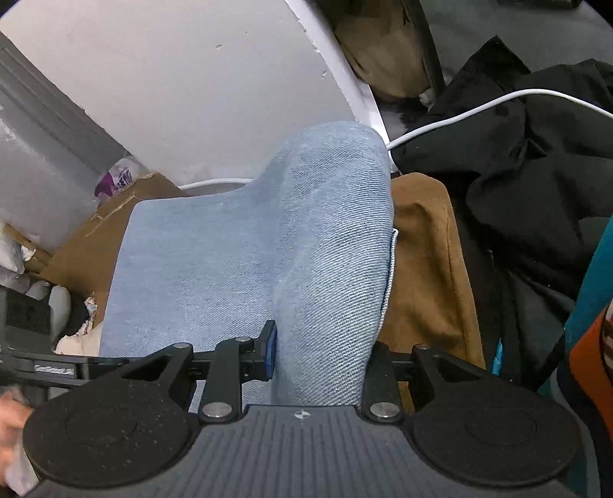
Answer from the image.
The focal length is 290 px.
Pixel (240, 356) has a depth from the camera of 9.6 centimetres.
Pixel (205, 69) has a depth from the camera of 18.8 centimetres.
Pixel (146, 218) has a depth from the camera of 20.9 centimetres.
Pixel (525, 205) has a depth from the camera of 18.6 centimetres.
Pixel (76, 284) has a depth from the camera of 65.4 centimetres.
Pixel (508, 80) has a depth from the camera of 22.7 centimetres.
